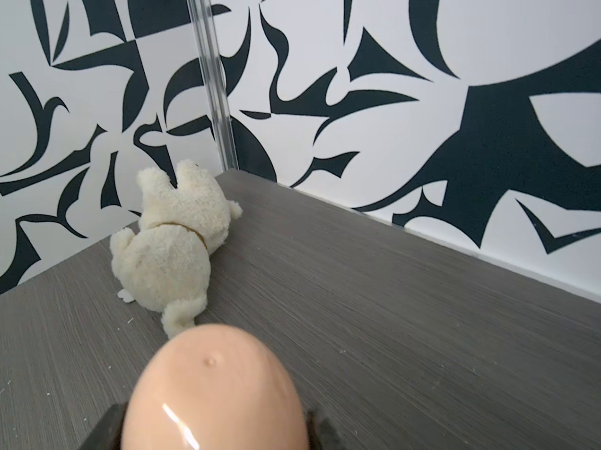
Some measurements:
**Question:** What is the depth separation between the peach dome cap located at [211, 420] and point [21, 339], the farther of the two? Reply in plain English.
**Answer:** Behind the peach dome cap located at [211, 420], at a greater camera distance, sits point [21, 339], by 30.3 centimeters.

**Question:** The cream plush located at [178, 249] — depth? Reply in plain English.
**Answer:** The image puts the cream plush located at [178, 249] at a depth of 36.2 centimeters.

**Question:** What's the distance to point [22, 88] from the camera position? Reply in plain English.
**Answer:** Point [22, 88] has a depth from the camera of 44.6 centimeters.

